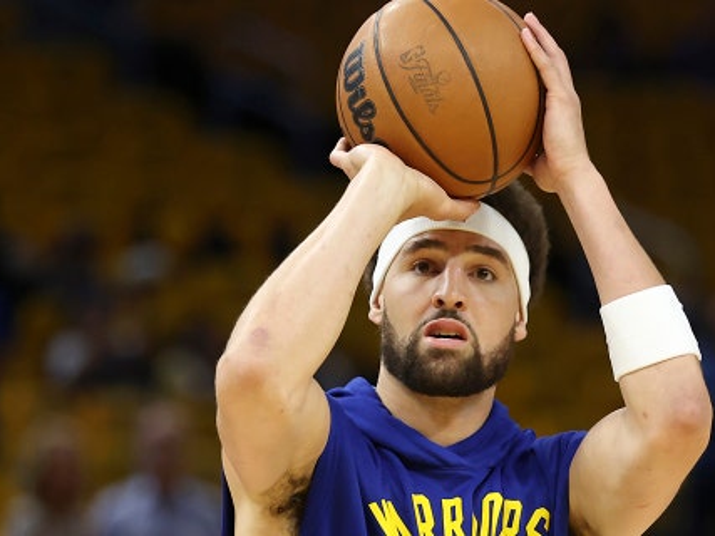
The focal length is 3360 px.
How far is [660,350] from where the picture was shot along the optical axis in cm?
728

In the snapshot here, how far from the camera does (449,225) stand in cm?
763

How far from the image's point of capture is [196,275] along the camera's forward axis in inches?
847

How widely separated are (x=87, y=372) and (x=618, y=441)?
35.9 ft

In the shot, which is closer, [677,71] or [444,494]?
[444,494]

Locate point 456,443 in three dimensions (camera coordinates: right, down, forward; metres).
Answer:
(0.22, 0.40, 7.64)

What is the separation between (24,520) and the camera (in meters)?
13.5

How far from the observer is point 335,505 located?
711 centimetres

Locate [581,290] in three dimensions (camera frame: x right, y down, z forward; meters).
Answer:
(1.65, 0.17, 24.64)

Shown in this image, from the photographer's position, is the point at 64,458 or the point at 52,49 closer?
the point at 64,458

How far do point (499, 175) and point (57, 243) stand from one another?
12.8 meters

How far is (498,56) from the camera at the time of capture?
24.0 ft

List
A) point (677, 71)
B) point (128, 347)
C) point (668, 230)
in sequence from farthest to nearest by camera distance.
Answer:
1. point (677, 71)
2. point (668, 230)
3. point (128, 347)

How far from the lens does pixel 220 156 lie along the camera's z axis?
2594 centimetres

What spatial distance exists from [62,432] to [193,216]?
939 cm

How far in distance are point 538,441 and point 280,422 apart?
1.34 m

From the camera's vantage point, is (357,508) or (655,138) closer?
(357,508)

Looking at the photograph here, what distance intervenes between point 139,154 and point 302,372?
18.4 m

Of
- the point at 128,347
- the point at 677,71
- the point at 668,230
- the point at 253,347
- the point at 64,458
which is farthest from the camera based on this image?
the point at 677,71

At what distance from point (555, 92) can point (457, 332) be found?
23.0 inches

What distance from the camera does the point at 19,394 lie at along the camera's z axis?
1848 centimetres

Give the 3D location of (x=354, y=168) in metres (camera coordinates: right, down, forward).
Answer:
(-0.01, -0.22, 7.28)

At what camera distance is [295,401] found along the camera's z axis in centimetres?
674
